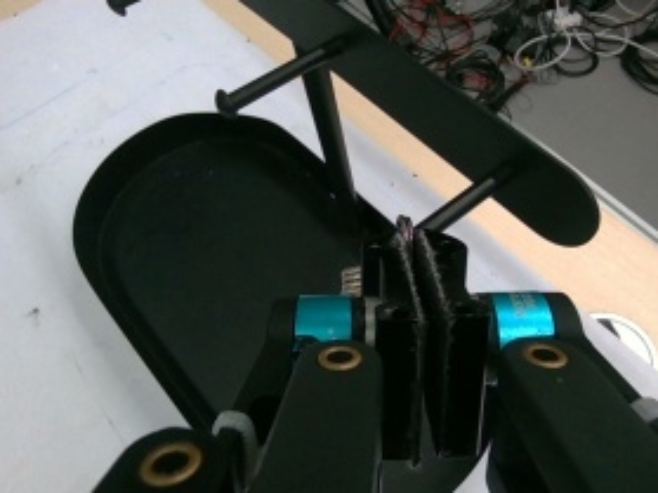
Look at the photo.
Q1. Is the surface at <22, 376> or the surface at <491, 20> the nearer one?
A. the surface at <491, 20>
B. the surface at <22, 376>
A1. B. the surface at <22, 376>

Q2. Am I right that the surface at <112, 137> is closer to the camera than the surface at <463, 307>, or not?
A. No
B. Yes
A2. A. No

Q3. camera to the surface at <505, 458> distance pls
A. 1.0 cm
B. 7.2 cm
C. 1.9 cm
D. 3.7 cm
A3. B. 7.2 cm

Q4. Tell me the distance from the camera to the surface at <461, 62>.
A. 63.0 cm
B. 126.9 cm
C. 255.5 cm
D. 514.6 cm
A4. B. 126.9 cm

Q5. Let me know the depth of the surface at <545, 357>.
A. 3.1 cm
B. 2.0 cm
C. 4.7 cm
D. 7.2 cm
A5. D. 7.2 cm

